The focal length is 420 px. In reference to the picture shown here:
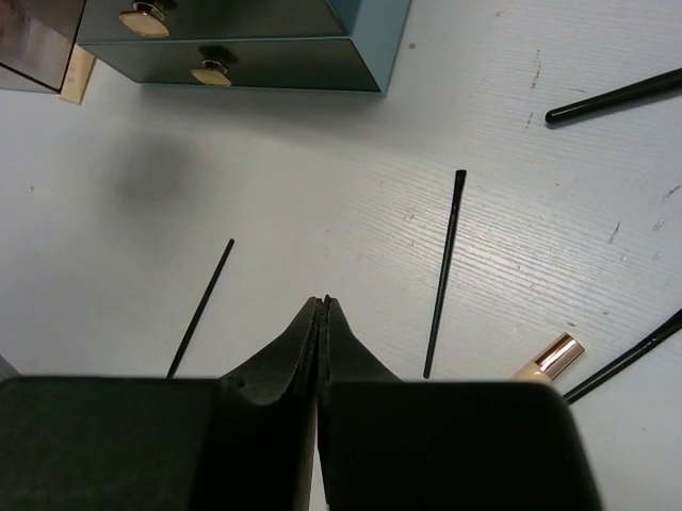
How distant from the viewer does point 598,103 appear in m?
0.293

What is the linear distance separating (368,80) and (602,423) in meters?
0.310

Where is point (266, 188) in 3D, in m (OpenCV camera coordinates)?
(-0.072, -0.071, 0.405)

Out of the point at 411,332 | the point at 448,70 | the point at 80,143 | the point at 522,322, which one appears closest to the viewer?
the point at 522,322

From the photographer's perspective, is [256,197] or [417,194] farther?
[256,197]

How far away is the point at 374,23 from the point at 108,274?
0.385m

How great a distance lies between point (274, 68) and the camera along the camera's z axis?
0.379m

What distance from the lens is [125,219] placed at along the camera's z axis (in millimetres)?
479

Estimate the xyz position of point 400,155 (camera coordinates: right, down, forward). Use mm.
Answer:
(50, -90, 355)

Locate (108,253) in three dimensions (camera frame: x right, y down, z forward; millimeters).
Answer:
(-270, -9, 480)

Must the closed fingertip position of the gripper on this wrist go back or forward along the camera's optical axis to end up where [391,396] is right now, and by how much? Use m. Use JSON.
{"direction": "back", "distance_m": 0.116}

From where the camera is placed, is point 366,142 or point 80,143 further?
point 80,143

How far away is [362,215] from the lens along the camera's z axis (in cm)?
35.9

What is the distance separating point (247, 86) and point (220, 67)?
1.96 inches

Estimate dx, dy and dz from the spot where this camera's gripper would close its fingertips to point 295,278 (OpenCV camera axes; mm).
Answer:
(-34, -2, 225)

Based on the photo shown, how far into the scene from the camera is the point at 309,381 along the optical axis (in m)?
0.077

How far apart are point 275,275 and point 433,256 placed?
0.475 feet

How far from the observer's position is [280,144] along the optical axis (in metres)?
0.408

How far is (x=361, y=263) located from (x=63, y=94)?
20.05 inches

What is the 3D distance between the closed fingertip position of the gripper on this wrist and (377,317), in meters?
0.194

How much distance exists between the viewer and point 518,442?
3.1 centimetres

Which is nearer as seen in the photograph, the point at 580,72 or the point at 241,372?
the point at 241,372

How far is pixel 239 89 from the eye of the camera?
0.442 meters

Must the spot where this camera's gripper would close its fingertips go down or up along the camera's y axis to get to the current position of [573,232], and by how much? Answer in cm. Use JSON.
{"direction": "up", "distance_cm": 3.7}

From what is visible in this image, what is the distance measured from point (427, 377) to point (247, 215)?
0.226m

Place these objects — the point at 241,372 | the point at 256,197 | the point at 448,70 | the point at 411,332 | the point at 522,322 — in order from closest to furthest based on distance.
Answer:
1. the point at 241,372
2. the point at 522,322
3. the point at 411,332
4. the point at 448,70
5. the point at 256,197

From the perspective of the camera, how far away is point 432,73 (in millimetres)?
356
